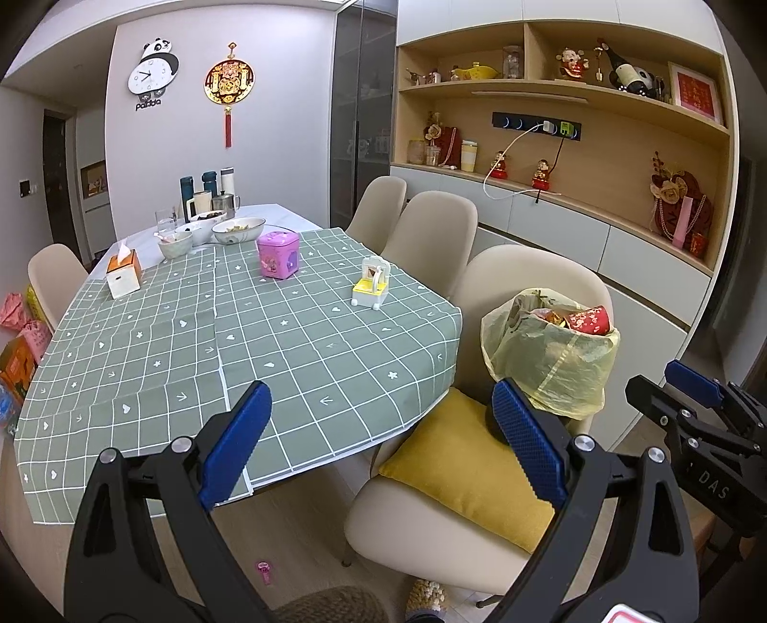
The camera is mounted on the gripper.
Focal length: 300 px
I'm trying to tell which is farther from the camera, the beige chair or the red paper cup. The beige chair
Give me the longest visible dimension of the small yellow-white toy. ~9.9cm
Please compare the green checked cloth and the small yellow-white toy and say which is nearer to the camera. The green checked cloth
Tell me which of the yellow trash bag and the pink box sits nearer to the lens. The yellow trash bag
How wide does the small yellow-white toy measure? ~6.1cm
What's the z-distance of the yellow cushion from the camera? ~48.1cm
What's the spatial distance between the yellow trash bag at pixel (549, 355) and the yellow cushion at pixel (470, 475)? ~27.7cm
